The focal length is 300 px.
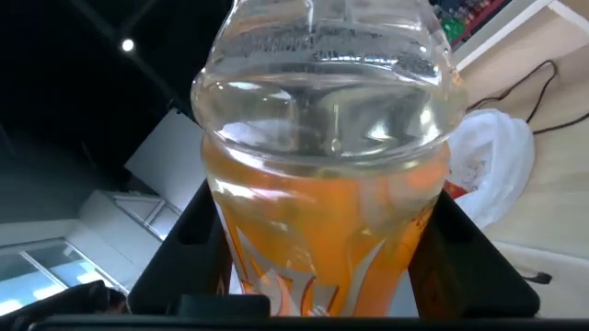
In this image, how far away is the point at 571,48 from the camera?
663 mm

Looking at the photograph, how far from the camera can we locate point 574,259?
14.32 inches

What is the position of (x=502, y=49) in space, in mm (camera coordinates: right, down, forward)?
(549, -303, 781)

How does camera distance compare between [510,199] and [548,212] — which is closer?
[548,212]

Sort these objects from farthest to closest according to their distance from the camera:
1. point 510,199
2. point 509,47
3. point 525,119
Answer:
point 509,47, point 525,119, point 510,199

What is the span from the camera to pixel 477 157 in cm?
71.5

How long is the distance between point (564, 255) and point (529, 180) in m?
0.173

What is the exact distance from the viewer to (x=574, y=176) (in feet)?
1.419

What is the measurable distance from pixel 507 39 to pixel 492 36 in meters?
0.124

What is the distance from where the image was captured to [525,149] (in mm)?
535

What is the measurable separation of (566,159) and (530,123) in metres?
0.181

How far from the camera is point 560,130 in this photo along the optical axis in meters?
0.522

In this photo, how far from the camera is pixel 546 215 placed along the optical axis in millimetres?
433

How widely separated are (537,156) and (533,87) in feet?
0.909

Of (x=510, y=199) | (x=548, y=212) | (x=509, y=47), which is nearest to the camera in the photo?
(x=548, y=212)

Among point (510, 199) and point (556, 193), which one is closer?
point (556, 193)

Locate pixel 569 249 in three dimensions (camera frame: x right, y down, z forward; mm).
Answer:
(342, 105, 371)

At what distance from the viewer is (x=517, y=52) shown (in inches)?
30.00

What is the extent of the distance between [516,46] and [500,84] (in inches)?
6.51

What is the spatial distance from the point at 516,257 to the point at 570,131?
230 millimetres

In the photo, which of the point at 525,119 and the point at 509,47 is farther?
the point at 509,47

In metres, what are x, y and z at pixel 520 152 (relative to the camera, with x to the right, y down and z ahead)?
(0.406, -0.023, 0.533)

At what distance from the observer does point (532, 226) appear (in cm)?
44.5
